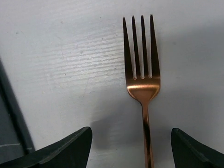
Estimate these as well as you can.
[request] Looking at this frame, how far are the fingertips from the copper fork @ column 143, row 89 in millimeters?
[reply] about 36 mm
